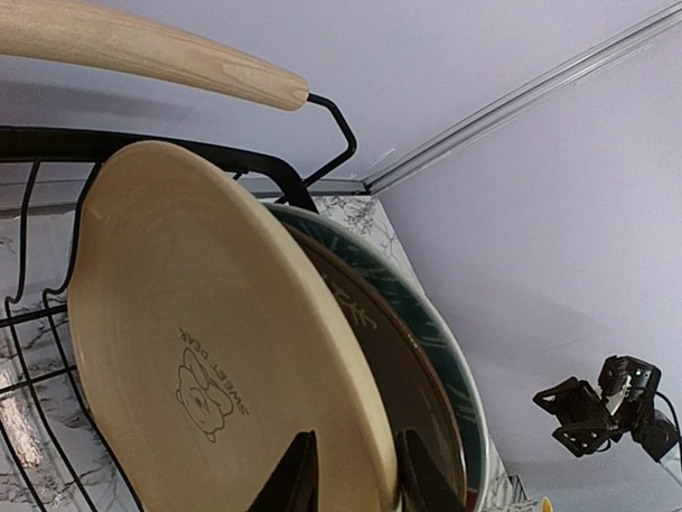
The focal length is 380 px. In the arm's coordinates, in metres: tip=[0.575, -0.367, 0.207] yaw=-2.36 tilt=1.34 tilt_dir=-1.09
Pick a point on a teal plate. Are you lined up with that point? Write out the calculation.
Teal plate: pixel (411, 305)
Where the gripper would land if it went straight down: (147, 472)
Offset right in the image ≈ 0.010 m
Offset up in the image ≈ 0.047 m
Image right, in the arm's axes = (cos(yaw), sin(yaw)) = (cos(-2.36), sin(-2.36)) = (-0.710, -0.704)
Image up, in the arm's axes = (-sin(yaw), cos(yaw)) = (0.704, -0.710)
Move = offset right × image right + offset up × image up = 0.010 × (-0.710, -0.704) + 0.047 × (0.704, -0.710) = (0.026, -0.040) m
Goal = tip + move = (0.575, -0.367) + (0.026, -0.040) = (0.601, -0.407) m
Distance to move = √(0.026² + (-0.040)²) = 0.048 m
Lined up (within 0.02 m)? 0.048 ≥ 0.02, so no
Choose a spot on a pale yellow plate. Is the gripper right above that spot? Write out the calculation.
Pale yellow plate: pixel (217, 348)
Where the gripper would land if it went straight down: (147, 472)
Offset right in the image ≈ -0.023 m (as if seen from straight overhead; perspective puts the point's pixel right of the landing spot)
Offset up in the image ≈ 0.037 m
Image right, in the arm's axes = (cos(yaw), sin(yaw)) = (cos(-2.36), sin(-2.36)) = (-0.710, -0.704)
Image up, in the arm's axes = (-sin(yaw), cos(yaw)) = (0.704, -0.710)
Move = offset right × image right + offset up × image up = -0.023 × (-0.710, -0.704) + 0.037 × (0.704, -0.710) = (0.042, -0.010) m
Goal = tip + move = (0.575, -0.367) + (0.042, -0.010) = (0.617, -0.377) m
Distance to move = √(0.042² + (-0.010)²) = 0.043 m
Lined up (within 0.02 m)? 0.043 ≥ 0.02, so no
